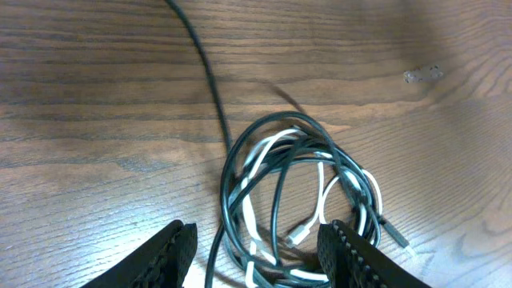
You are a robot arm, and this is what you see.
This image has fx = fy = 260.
the small white plug at (299, 233) from gripper fingertips = 15 cm
